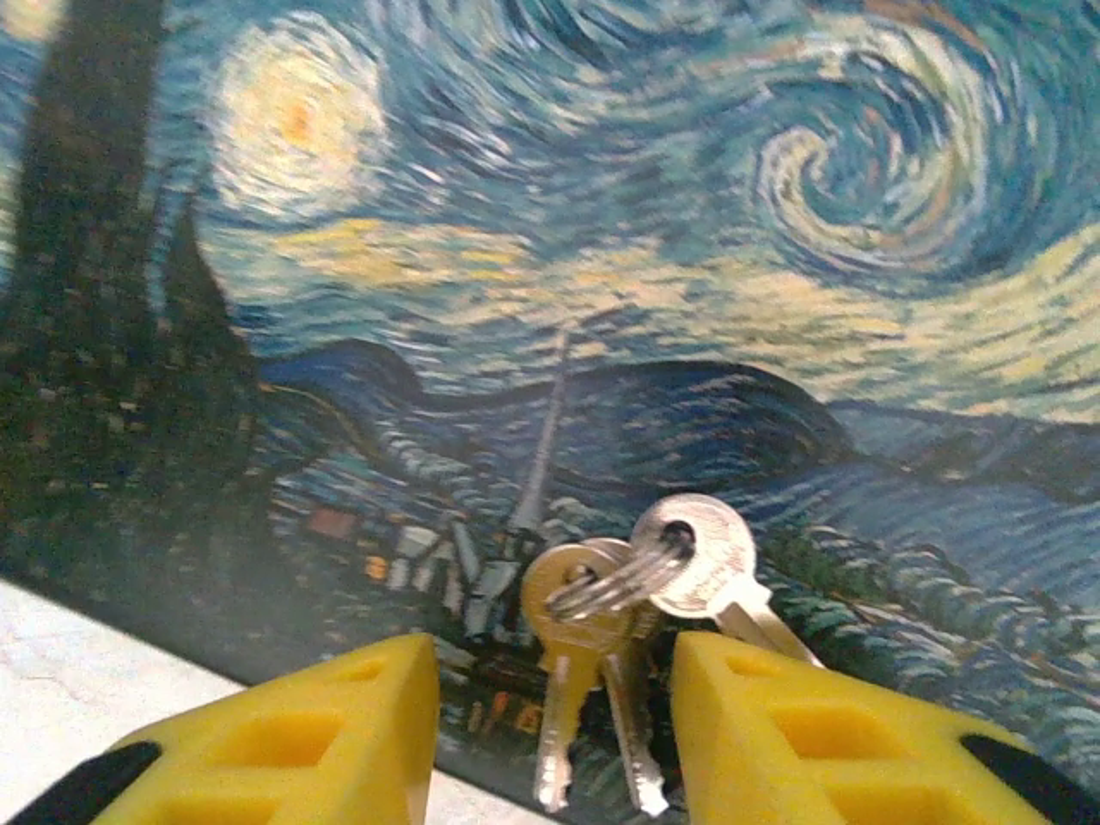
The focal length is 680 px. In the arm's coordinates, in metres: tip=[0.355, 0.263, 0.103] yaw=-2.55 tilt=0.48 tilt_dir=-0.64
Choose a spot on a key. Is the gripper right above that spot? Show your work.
Key: at (715, 585)
Going straight down, the gripper lands at: (556, 660)
Offset right in the picture ≈ 0.022 m
Offset up in the picture ≈ 0.012 m
Picture right, in the arm's axes = (cos(yaw), sin(yaw)) = (cos(-2.55), sin(-2.55)) = (-0.830, -0.558)
Picture up, in the arm's axes = (-sin(yaw), cos(yaw)) = (0.558, -0.830)
Move = offset right · picture right + offset up · picture up = 0.022 · (-0.830, -0.558) + 0.012 · (0.558, -0.830) = (-0.012, -0.022) m
Target = tip + move = (0.355, 0.263) + (-0.012, -0.022) = (0.343, 0.241) m
Distance to move = √((-0.012)² + (-0.022)²) = 0.025 m
Lined up (within 0.02 m)? 0.025 ≥ 0.02, so no
